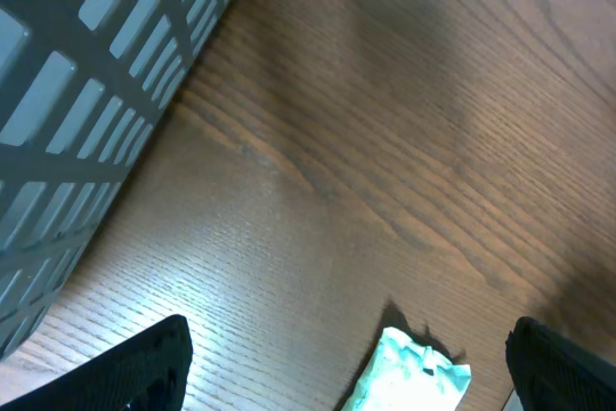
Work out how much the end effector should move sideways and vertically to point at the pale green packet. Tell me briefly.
Move 5 centimetres to the right and 16 centimetres down.
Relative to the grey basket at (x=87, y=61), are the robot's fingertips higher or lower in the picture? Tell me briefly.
In the picture, the robot's fingertips appear lower than the grey basket at (x=87, y=61).
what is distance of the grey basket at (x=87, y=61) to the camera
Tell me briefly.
Its depth is about 11 centimetres.
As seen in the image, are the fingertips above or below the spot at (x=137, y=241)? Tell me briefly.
The fingertips appear below the spot at (x=137, y=241) in the image.
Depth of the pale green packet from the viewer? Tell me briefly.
Maybe 27 centimetres.
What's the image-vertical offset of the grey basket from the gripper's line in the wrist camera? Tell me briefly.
Shift 6 centimetres up to line up.
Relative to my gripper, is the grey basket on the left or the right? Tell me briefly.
Left, no doubt.
